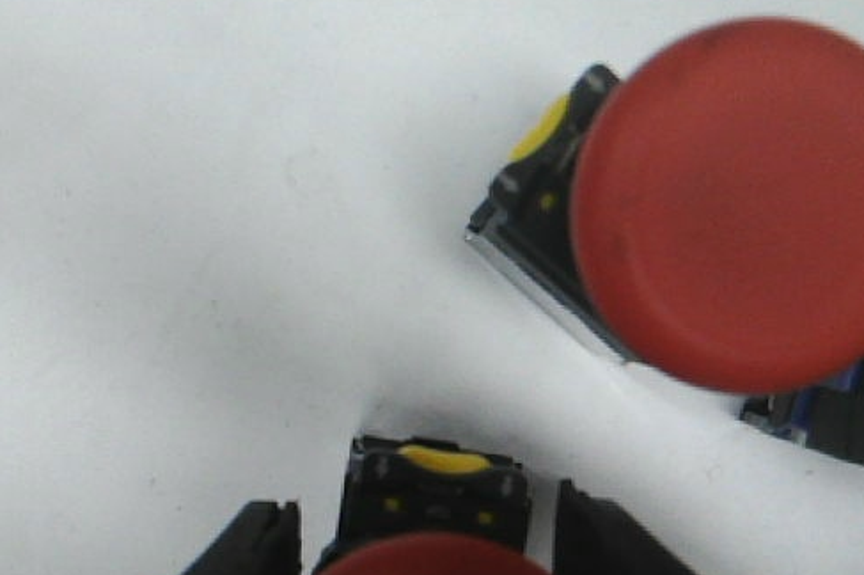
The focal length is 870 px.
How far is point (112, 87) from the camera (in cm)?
15.5
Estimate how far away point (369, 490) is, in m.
0.12
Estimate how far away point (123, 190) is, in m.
0.16
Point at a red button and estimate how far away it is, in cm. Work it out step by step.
Pixel: (760, 185)
Opposite edges: (756, 20), (756, 391)
Size in pixels = 391 - 20 = 371 px
Physical size: about 3.8 cm
Distance = focal length * physical size / size in pixels = 870 * 3.8 / 371 = 8.9 cm
